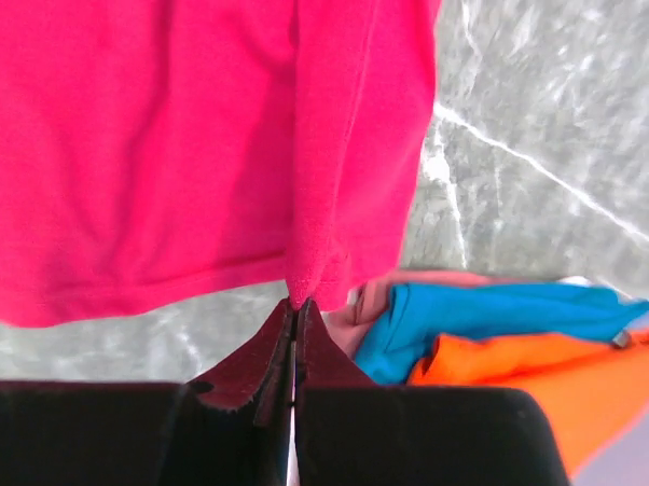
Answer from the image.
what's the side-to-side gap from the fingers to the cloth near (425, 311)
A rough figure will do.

right: 7 cm

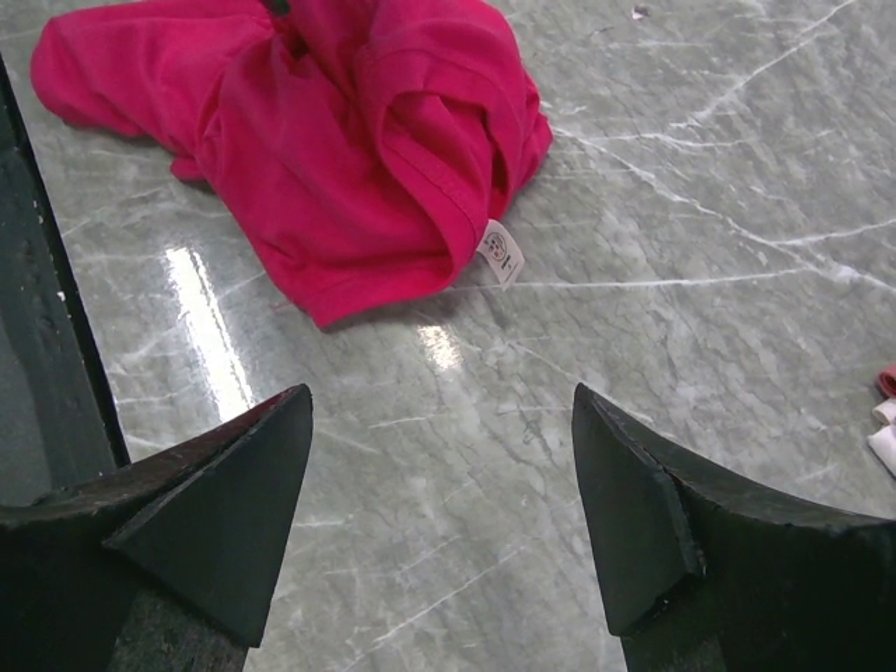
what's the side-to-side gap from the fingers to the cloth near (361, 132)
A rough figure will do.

left: 4 cm

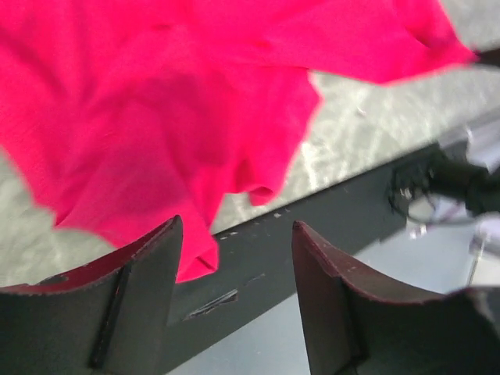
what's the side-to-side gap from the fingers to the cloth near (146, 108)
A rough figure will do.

left: 6 cm

